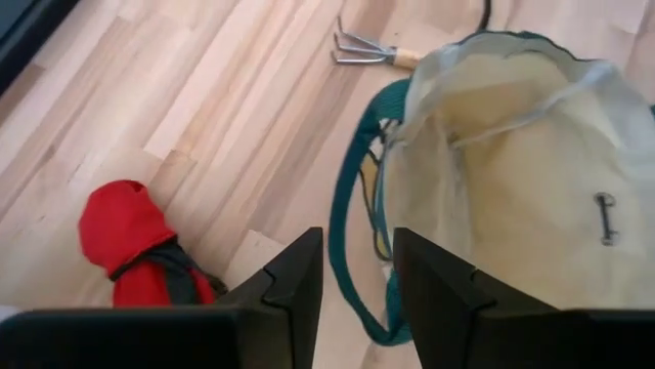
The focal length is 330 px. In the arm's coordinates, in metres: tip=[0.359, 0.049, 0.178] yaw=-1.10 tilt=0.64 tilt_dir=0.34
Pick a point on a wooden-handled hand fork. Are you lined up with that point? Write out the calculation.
Wooden-handled hand fork: pixel (379, 54)
Where the gripper would land if lowered vertically: (324, 269)
Offset right in the picture ≈ 0.054 m
Offset up in the picture ≈ 0.207 m
Picture right, in the arm's axes = (cos(yaw), sin(yaw)) = (cos(-1.10), sin(-1.10)) = (0.454, -0.891)
Picture up, in the arm's axes = (-sin(yaw), cos(yaw)) = (0.891, 0.454)
Move = offset right × picture right + offset up × picture up = 0.054 × (0.454, -0.891) + 0.207 × (0.891, 0.454) = (0.209, 0.046) m
New position = tip + move = (0.359, 0.049) + (0.209, 0.046) = (0.568, 0.095) m
Distance to move = √(0.209² + 0.046²) = 0.214 m
Lined up (within 0.02 m)? 0.214 ≥ 0.02, so no
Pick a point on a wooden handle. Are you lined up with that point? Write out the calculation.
Wooden handle: pixel (407, 57)
Where the gripper would land if lowered vertically: (324, 269)
Offset right in the picture ≈ 0.081 m
Offset up in the picture ≈ 0.202 m
Picture right, in the arm's axes = (cos(yaw), sin(yaw)) = (cos(-1.10), sin(-1.10)) = (0.454, -0.891)
Picture up, in the arm's axes = (-sin(yaw), cos(yaw)) = (0.891, 0.454)
Move = offset right × picture right + offset up × picture up = 0.081 × (0.454, -0.891) + 0.202 × (0.891, 0.454) = (0.217, 0.020) m
New position = tip + move = (0.359, 0.049) + (0.217, 0.020) = (0.576, 0.069) m
Distance to move = √(0.217² + 0.020²) = 0.218 m
Lined up (within 0.02 m)? 0.218 ≥ 0.02, so no
